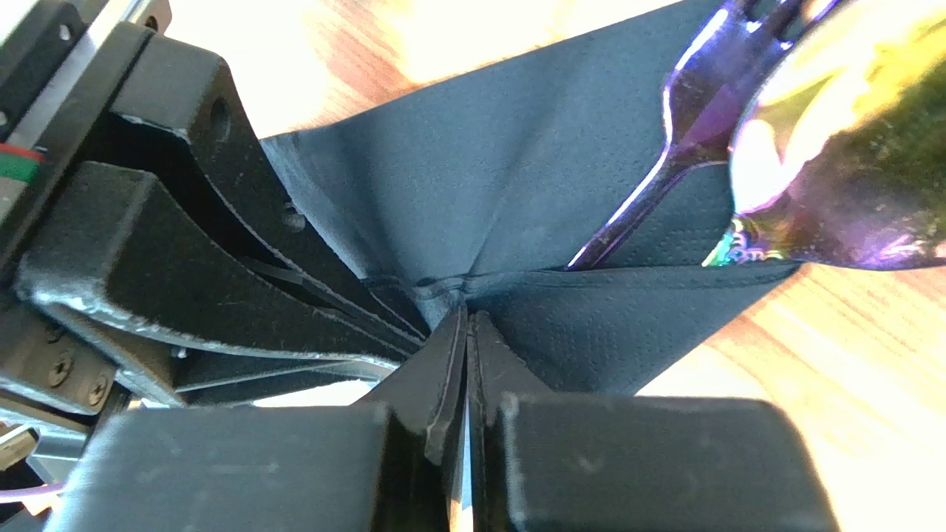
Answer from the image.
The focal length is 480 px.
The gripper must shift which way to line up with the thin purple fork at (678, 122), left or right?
right
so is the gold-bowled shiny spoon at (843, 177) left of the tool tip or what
no
